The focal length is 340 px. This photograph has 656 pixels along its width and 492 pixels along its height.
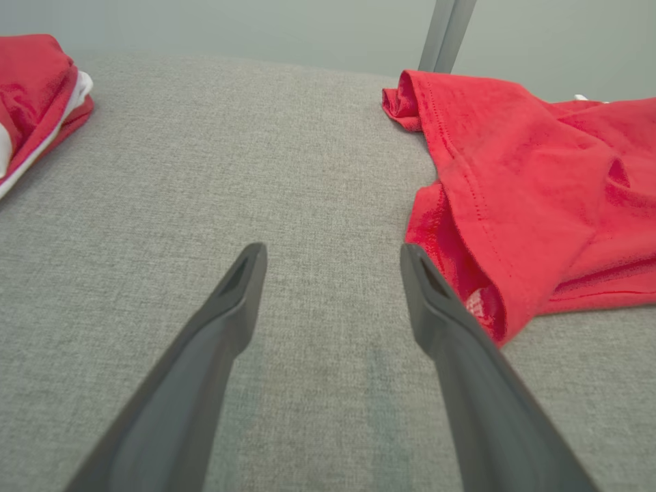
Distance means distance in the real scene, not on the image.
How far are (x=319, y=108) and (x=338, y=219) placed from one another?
12.8 cm

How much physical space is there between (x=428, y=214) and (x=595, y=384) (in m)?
0.102

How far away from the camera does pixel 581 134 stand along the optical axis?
0.210 meters

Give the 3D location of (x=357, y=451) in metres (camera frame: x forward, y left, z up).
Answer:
(0.117, -0.010, -0.071)

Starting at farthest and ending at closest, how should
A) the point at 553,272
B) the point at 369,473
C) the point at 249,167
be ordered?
the point at 249,167, the point at 553,272, the point at 369,473

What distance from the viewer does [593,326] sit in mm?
154

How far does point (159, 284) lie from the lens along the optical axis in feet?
0.481

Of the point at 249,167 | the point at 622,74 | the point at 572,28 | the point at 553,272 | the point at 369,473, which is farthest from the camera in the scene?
the point at 622,74

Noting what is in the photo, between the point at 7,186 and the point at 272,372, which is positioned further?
the point at 7,186

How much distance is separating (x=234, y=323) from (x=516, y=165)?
18.6cm

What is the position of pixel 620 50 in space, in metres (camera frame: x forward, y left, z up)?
(0.604, -0.566, 0.377)

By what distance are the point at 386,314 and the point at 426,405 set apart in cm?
3.9

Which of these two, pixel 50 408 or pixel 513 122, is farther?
pixel 513 122

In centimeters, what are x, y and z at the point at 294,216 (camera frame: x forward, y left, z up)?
(18.0, 1.7, 1.6)

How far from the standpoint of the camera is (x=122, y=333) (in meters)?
0.132

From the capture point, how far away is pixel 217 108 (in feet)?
0.818

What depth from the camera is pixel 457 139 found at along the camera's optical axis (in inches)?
8.85

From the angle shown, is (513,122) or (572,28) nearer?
(513,122)

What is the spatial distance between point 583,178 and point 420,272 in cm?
15.7

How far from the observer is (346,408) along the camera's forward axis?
12.5 cm

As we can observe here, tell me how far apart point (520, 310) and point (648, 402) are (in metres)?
0.074

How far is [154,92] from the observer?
0.853 ft

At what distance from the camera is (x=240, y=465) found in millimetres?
112
